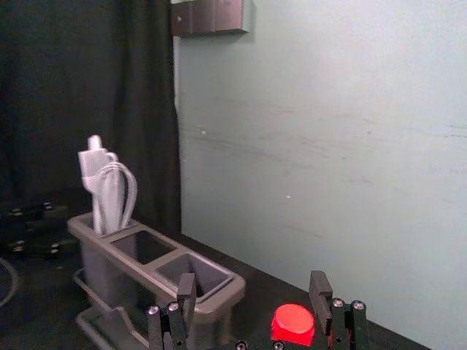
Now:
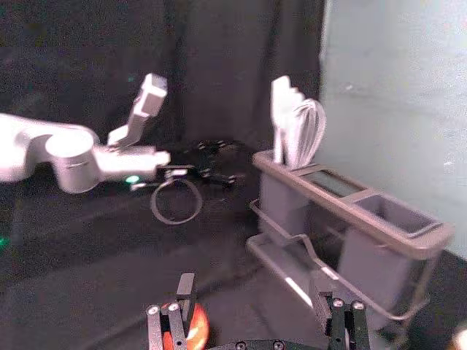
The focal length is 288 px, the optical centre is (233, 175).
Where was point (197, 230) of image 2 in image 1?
[11, 317]
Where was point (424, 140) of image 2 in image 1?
[268, 177]
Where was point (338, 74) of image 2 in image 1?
[192, 119]
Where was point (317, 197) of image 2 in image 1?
[123, 266]
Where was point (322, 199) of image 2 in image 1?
[126, 268]
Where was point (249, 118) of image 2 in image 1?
hidden
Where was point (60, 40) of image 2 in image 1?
out of view
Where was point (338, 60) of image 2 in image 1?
[191, 107]
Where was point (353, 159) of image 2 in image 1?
[216, 199]
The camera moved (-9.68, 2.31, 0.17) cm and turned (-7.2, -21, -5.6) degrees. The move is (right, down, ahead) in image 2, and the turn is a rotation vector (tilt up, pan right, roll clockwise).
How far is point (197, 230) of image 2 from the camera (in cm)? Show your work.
In image 1: (11, 317)
Lens distortion: small
With the camera's turn undone = (11, 317) rotated by (7.2, 21, 5.6) degrees = (144, 241)
Disparity in x = 144 - 197 = -53 px
Pixels from centre = 144 - 233 = -89 px
Depth = (focal length * move right - pixels from centre * move ahead) / disparity = (288 * (-9.68) - (-89) * 0.17) / (-53) = (-2787.84 - (-15.13)) / (-53) = -2772.71 / (-53) = 52.3 cm
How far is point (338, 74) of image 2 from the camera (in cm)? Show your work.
In image 1: (192, 119)
Lens distortion: small
With the camera's turn undone = (192, 119) rotated by (7.2, 21, 5.6) degrees = (307, 80)
Disparity in x = 307 - 338 = -31 px
Pixels from centre = 307 - 233 = 74 px
Depth = (focal length * move right - pixels from centre * move ahead) / disparity = (288 * (-9.68) - 74 * 0.17) / (-31) = (-2787.84 - 12.58) / (-31) = -2800.42 / (-31) = 90.3 cm
